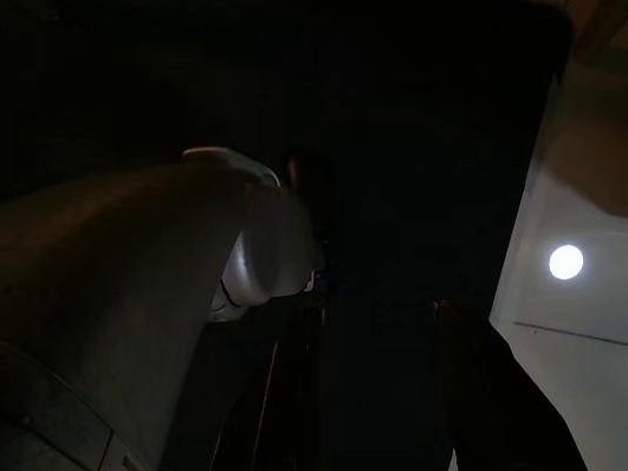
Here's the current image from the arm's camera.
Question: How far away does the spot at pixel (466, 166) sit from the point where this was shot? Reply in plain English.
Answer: The estimated depth of the spot at pixel (466, 166) from the camera is 0.579 m.

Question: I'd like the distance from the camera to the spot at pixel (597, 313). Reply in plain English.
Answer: Measured from the camera, the spot at pixel (597, 313) is 0.598 m away.

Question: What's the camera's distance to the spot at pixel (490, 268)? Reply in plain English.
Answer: The estimated depth of the spot at pixel (490, 268) from the camera is 0.604 m.

